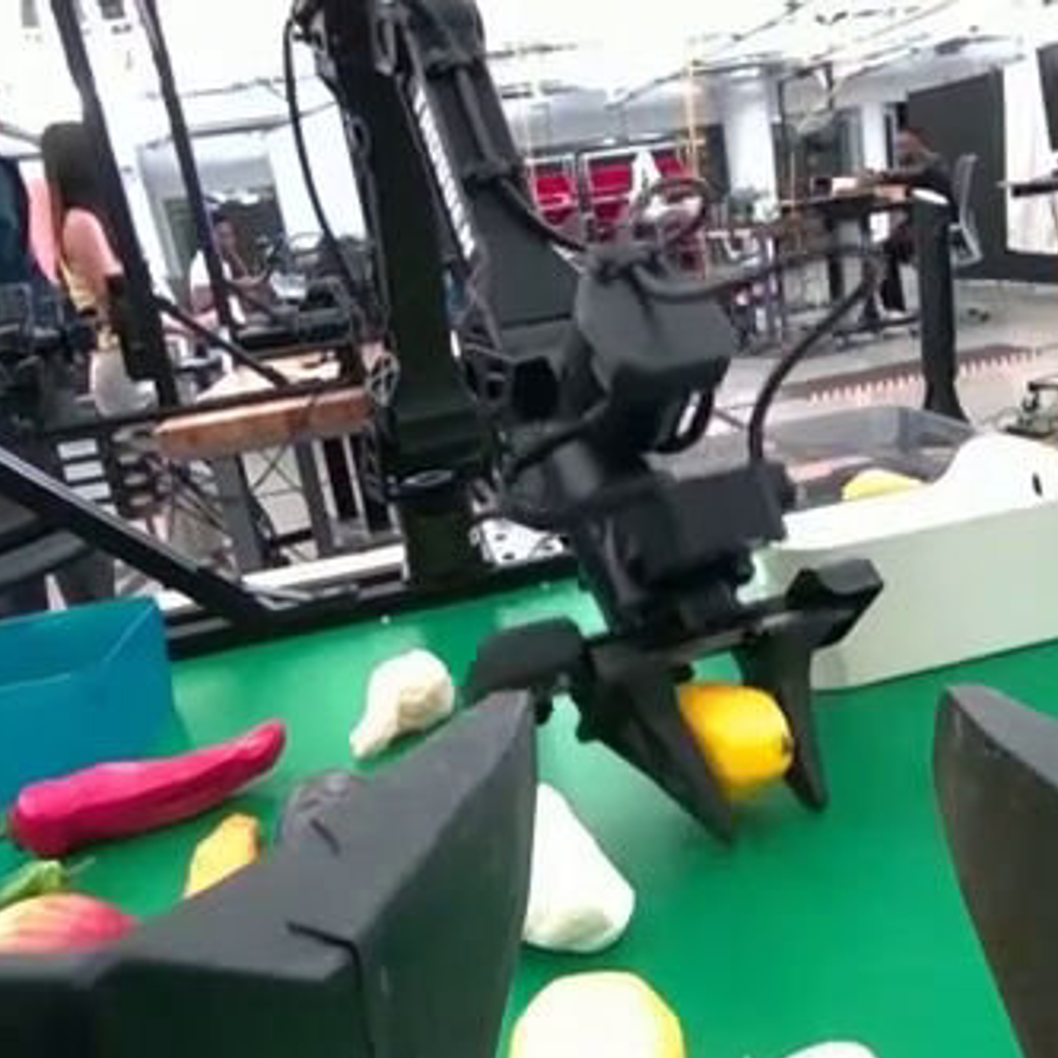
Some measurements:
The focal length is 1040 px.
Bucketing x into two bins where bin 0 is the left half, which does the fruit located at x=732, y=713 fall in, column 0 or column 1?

column 1

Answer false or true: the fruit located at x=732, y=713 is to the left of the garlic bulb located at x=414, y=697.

false

